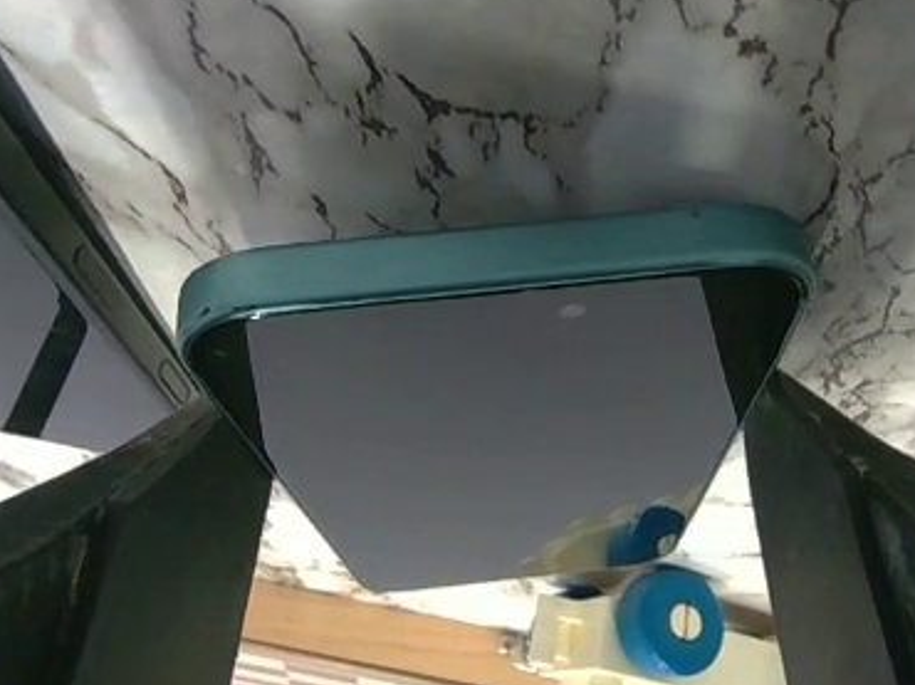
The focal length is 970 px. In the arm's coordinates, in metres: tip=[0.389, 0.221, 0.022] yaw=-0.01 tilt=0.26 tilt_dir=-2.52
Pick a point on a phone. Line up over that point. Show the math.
Phone: pixel (478, 396)
Spot straight below the gripper: (513, 393)
Error right in the picture ≈ -0.002 m
Error up in the picture ≈ 0.017 m
Picture right, in the arm's axes = (cos(yaw), sin(yaw)) = (cos(-0.01), sin(-0.01)) = (1.000, -0.010)
Picture up, in the arm's axes = (-sin(yaw), cos(yaw)) = (0.010, 1.000)
Move = error right × picture right + error up × picture up = -0.002 × (1.000, -0.010) + 0.017 × (0.010, 1.000) = (-0.002, 0.017) m
Goal = tip + move = (0.389, 0.221) + (-0.002, 0.017) = (0.387, 0.238) m
Distance to move = √((-0.002)² + 0.017²) = 0.017 m
Lined up before the move (within 0.02 m)? 0.017 < 0.02, so yes
